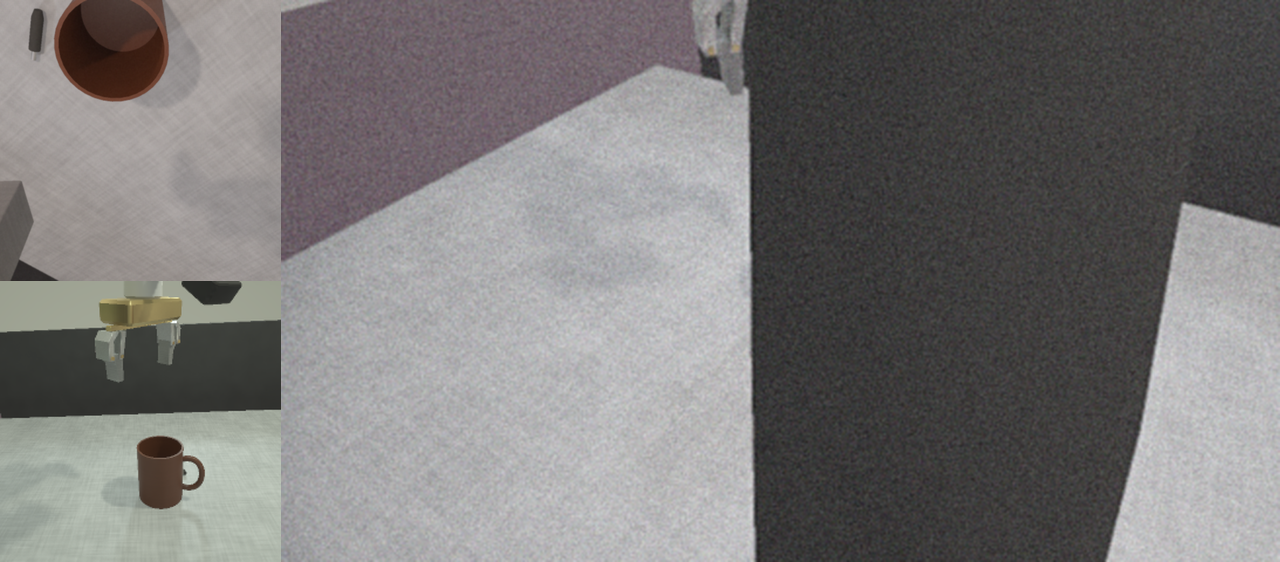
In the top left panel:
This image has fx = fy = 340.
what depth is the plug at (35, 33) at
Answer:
0.317 m
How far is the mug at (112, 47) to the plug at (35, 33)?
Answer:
0.070 m
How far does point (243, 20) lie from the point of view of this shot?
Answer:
0.316 m
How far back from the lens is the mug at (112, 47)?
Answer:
0.330 m
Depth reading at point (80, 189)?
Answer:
0.445 m
